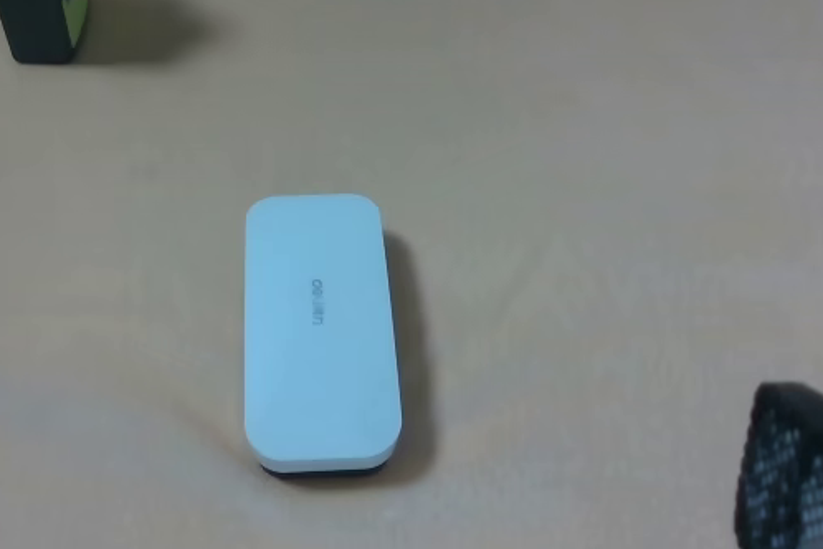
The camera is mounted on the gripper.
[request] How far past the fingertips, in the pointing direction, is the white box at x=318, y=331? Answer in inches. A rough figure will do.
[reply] 9 in
